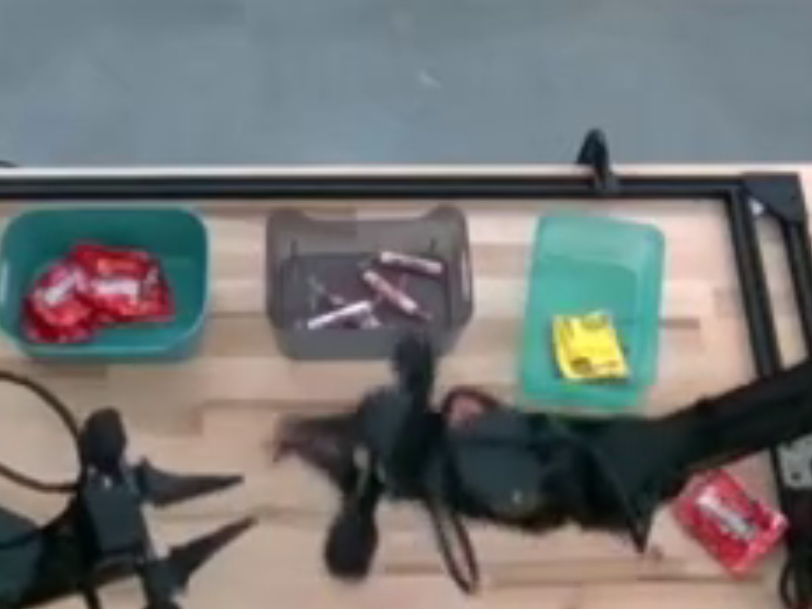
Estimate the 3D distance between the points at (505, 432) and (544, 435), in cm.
2.5
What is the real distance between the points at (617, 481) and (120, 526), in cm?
33.8
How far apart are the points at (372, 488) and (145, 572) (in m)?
0.178
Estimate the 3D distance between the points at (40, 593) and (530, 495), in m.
0.350
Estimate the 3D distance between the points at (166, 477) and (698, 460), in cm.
37.6
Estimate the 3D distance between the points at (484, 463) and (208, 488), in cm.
22.9
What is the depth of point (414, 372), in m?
0.835
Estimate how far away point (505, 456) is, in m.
0.714
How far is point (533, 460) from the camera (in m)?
0.712
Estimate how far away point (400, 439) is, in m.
0.749
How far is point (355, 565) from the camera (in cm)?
78.0
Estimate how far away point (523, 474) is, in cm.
70.8
